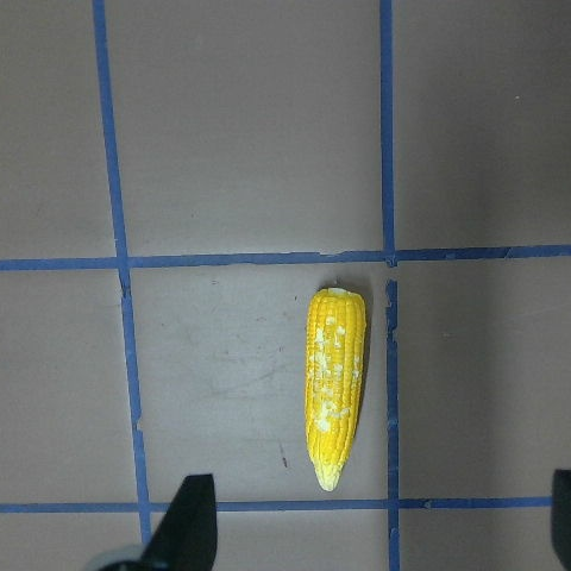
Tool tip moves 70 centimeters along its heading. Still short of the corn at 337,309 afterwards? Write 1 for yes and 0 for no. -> 0
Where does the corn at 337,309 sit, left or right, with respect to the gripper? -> My answer: left.
